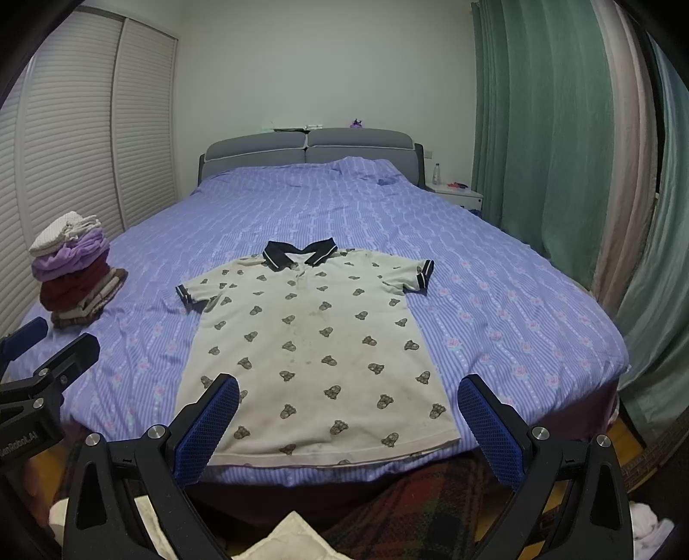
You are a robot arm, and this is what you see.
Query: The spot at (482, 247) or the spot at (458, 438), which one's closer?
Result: The spot at (458, 438).
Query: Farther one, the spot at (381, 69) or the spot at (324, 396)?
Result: The spot at (381, 69).
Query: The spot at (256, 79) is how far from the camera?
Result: Approx. 65.3 inches.
